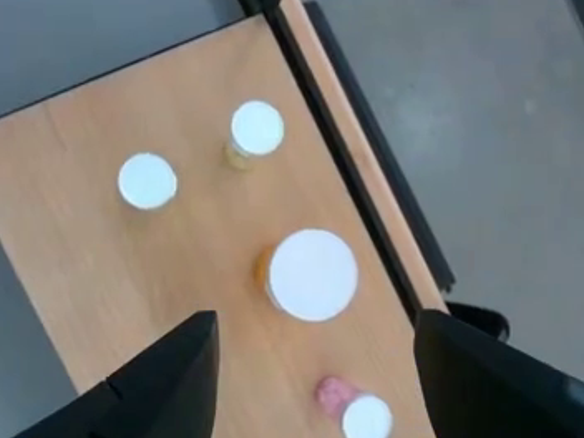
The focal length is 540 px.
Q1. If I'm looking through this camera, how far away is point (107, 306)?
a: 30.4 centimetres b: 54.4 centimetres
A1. a

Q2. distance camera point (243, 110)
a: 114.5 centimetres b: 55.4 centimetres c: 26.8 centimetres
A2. c

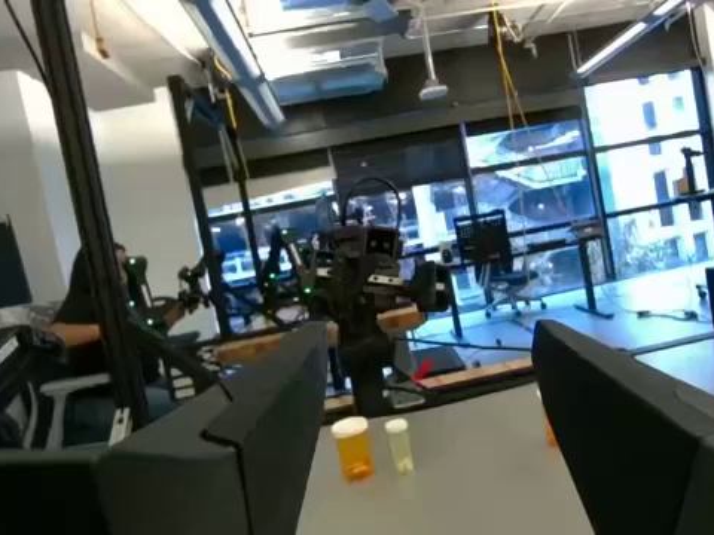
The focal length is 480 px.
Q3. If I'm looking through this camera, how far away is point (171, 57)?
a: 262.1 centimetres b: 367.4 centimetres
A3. b

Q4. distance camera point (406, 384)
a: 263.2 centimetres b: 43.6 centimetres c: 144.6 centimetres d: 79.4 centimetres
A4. d

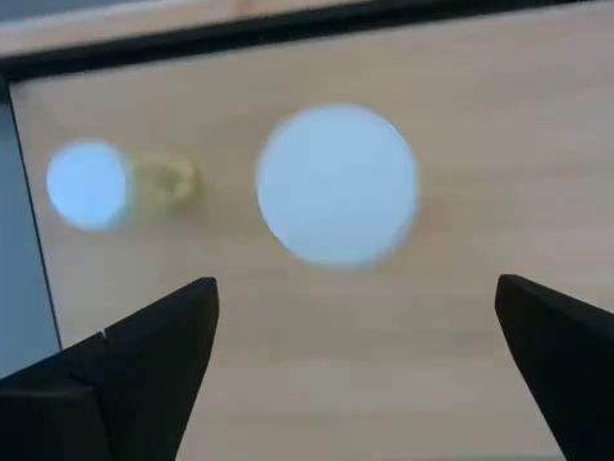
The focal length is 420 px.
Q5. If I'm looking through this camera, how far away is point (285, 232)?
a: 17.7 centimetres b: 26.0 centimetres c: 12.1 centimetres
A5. c

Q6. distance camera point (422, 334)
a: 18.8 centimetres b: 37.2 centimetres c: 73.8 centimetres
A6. a

